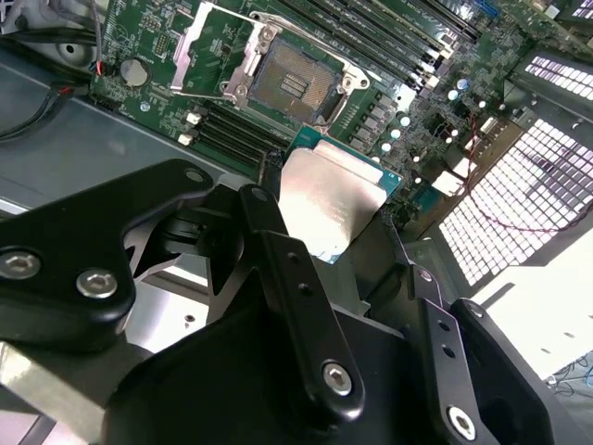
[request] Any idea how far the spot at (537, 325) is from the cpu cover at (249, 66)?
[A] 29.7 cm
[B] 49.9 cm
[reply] B
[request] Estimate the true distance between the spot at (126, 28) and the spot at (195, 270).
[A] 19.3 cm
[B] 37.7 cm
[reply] A
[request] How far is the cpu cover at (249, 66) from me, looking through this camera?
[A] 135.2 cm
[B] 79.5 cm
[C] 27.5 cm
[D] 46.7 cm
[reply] C
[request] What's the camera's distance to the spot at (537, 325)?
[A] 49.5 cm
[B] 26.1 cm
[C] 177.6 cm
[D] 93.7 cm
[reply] A
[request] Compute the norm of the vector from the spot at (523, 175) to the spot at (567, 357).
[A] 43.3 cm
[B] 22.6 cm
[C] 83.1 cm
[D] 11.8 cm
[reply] A
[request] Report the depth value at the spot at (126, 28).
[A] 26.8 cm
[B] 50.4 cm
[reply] A
